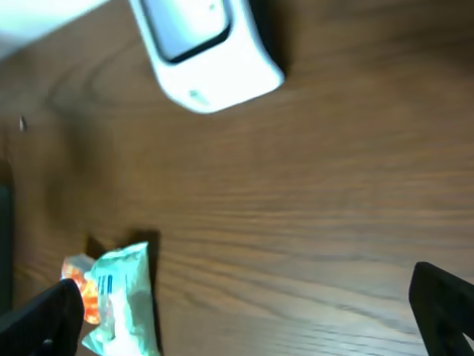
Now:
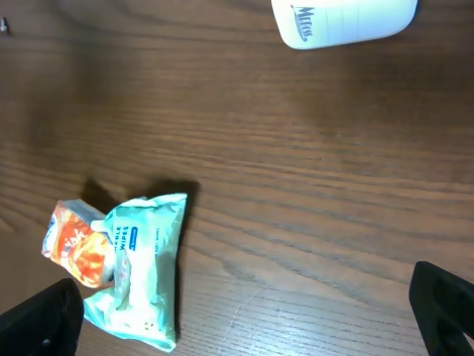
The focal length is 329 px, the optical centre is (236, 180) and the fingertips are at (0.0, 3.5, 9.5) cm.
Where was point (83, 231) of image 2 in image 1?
[81, 281]
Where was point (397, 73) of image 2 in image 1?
[285, 119]
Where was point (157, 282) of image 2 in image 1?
[132, 316]
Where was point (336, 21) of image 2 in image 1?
[219, 92]
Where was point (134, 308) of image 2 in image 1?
[118, 338]
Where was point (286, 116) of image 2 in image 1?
[211, 169]
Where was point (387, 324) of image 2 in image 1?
[306, 337]
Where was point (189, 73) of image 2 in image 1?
[141, 142]
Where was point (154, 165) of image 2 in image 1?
[129, 220]
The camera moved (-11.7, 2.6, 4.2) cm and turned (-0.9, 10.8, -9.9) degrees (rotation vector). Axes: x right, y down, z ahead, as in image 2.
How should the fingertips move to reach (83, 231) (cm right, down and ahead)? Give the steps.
In image 1: (81, 281)
Lens distortion: small
With the camera's turn undone = (81, 281) rotated by (0.9, -10.8, 9.9) degrees = (-19, 250)
Shift in x = -19 - 83 = -102 px
Pixels from centre = -19 - 236 = -255 px
Depth = (focal length * move right - pixels from centre * move ahead) / shift = (329 * (-11.7) - (-255) * 4.2) / (-102) = (-3849.3 - (-1071)) / (-102) = -2778.3 / (-102) = 27.2 cm
Right of the camera = (x - centre x) * depth / focal length = (83 - 236) * 27.2 / 329 = -12.6 cm
Down from the camera = (y - centre y) * depth / focal length = (231 - 180) * 27.2 / 329 = 4.2 cm
From the fingertips = (right, down, depth) - fingertips = (-12.6, 4.2, 27.2) - (0.0, 3.5, 9.5) = (-12.6, 0.7, 17.7) cm
Between the fingers? no
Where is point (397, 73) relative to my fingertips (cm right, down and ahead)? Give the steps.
In image 1: (285, 119)
Lens distortion: small
With the camera's turn undone = (285, 119) rotated by (0.9, -10.8, 9.9) degrees = (233, 118)
Shift in x = 233 - 397 = -164 px
Pixels from centre = 233 - 236 = -3 px
Depth = (focal length * move right - pixels from centre * move ahead) / shift = (329 * (-11.7) - (-3) * 4.2) / (-164) = (-3849.3 - (-12.6)) / (-164) = -3836.7 / (-164) = 23.4 cm
Right of the camera ≈ 11.6 cm
Down from the camera ≈ -7.7 cm
From the fingertips = (right, down, depth) - fingertips = (11.6, -7.7, 23.4) - (0.0, 3.5, 9.5) = (11.6, -11.2, 13.9) cm
Between the fingers? no
